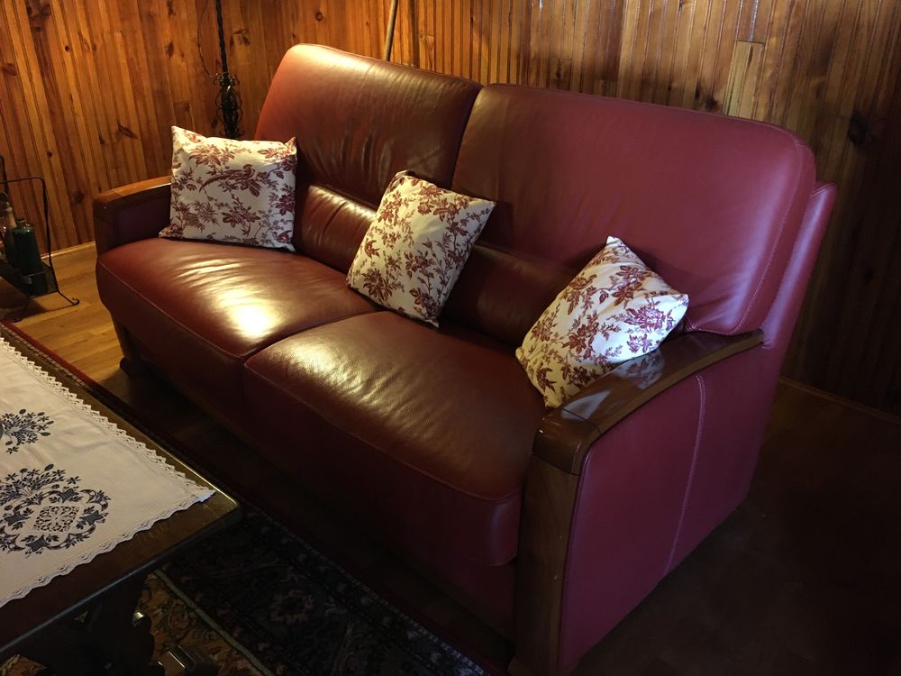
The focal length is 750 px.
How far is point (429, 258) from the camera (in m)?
2.006
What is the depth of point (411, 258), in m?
2.006
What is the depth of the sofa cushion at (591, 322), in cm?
167.2
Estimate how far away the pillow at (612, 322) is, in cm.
167.2
